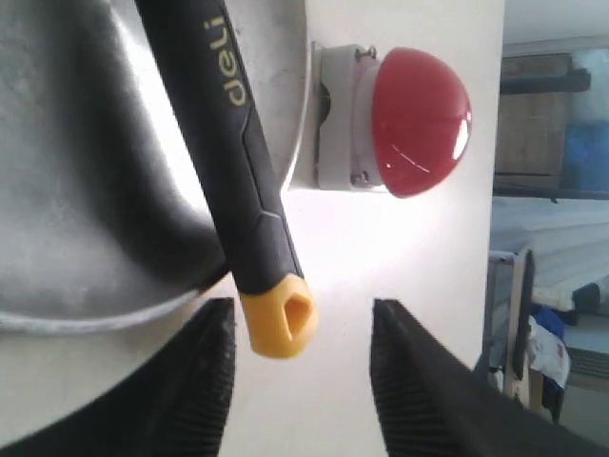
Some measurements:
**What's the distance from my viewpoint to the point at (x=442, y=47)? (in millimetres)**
505

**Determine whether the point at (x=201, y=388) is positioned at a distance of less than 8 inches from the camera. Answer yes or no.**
yes

